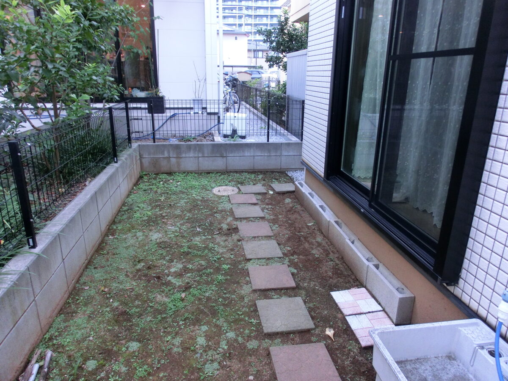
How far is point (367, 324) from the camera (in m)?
2.070
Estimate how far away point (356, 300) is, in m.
2.320
